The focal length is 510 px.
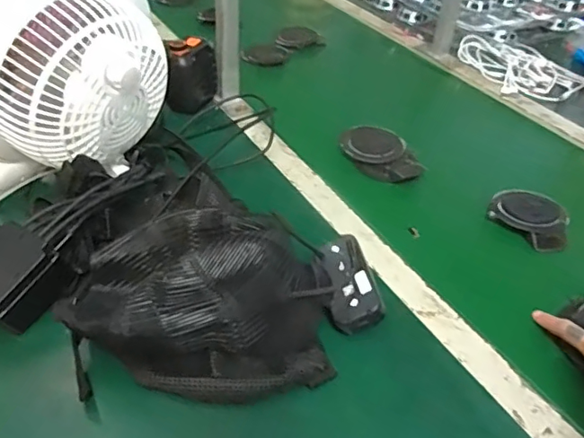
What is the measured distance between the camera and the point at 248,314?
0.42 metres

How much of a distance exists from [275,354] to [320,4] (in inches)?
49.50

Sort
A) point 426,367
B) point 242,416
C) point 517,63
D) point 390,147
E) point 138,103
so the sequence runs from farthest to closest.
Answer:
point 517,63 > point 390,147 > point 138,103 > point 426,367 > point 242,416

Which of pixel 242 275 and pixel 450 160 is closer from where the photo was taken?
pixel 242 275

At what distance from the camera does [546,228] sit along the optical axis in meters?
0.60

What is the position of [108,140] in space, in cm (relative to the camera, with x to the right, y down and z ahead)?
(-20.7, -8.8, 57.9)

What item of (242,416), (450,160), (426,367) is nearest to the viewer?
(242,416)

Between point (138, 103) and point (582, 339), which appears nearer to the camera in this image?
point (582, 339)

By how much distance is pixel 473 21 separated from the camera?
39.80 inches

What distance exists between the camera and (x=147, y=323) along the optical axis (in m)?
0.40

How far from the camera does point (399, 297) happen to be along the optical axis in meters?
0.53

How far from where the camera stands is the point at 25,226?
1.586 ft

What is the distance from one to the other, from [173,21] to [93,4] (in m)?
0.66

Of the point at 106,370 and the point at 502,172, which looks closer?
the point at 106,370

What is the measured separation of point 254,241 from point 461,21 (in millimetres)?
780

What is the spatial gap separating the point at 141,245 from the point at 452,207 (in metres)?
0.73

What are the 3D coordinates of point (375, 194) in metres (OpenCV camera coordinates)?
(0.189, -0.056, 1.171)

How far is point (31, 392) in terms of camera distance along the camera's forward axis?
1.426ft

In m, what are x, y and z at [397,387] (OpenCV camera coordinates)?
(0.095, 0.151, 0.462)

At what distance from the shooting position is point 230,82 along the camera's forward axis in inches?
31.42

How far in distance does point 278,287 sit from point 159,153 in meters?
0.31

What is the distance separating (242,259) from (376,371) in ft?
0.53

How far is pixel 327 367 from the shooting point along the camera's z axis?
0.45 metres
